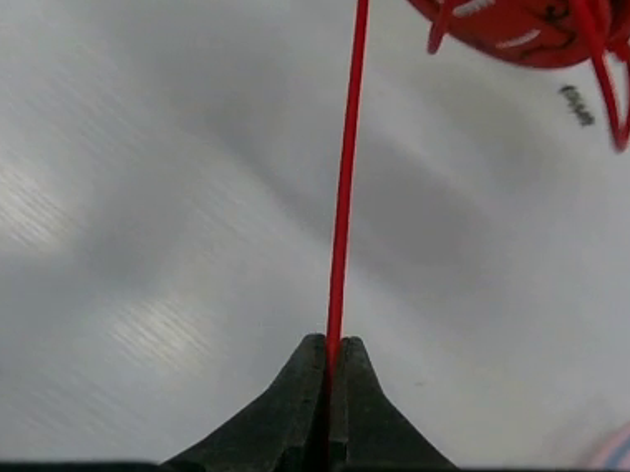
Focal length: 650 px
nearest pick (the point at [67, 413], the point at [537, 360])	The point at [67, 413]
the point at [67, 413] to the point at [108, 15] dist	20 centimetres
the point at [55, 136] distance from the point at [251, 325]	13 centimetres
camera range to the point at [55, 136]	32 centimetres
range the point at [375, 346] to the point at [537, 360]	9 centimetres
camera depth of the point at [108, 15]	34 centimetres
